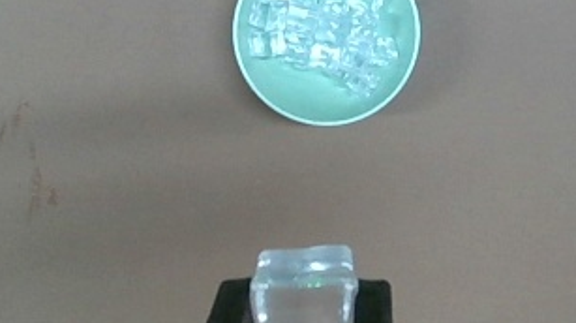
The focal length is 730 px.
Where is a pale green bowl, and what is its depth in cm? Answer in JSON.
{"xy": [306, 98], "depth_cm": 55.1}
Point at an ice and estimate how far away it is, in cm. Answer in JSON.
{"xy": [303, 288], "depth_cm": 15.4}
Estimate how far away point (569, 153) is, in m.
0.587
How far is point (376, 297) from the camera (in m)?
0.149
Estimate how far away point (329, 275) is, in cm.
15.6
